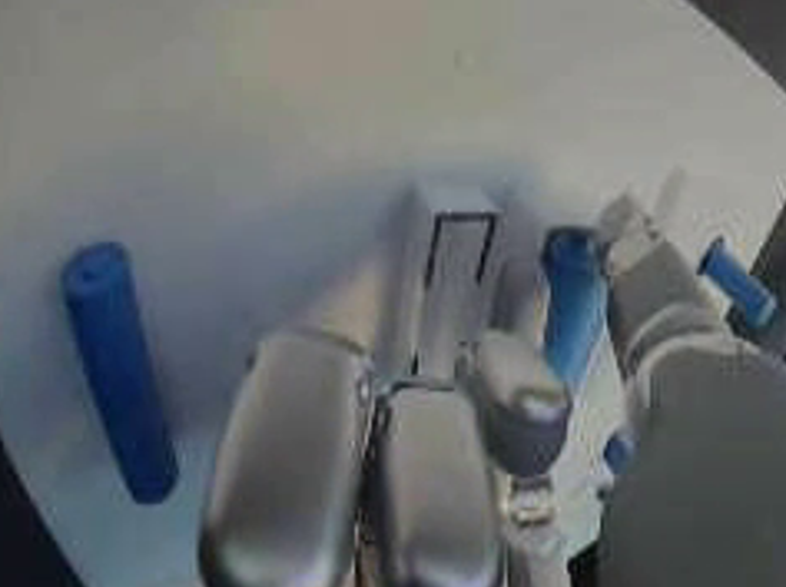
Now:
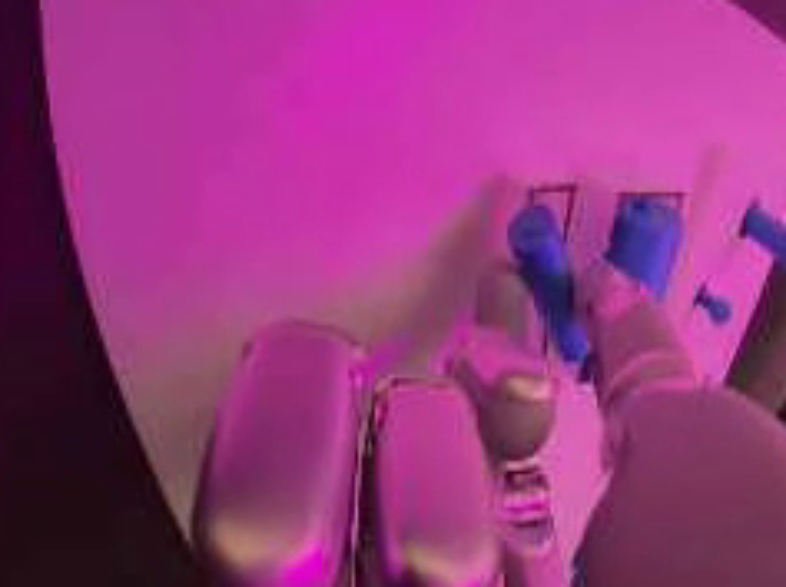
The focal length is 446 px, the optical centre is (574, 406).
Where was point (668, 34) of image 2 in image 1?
[635, 51]
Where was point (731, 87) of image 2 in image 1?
[703, 118]
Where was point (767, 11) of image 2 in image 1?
[755, 41]
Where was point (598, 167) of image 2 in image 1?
[538, 191]
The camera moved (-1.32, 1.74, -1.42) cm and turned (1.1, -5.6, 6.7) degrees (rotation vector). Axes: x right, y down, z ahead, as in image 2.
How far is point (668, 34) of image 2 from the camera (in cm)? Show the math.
In image 1: (635, 51)
Lens distortion: too large to triangulate
Estimated depth ≈ 14.1 cm
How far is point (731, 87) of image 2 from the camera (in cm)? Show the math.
In image 1: (703, 118)
Lens distortion: too large to triangulate
Estimated depth ≈ 18.1 cm
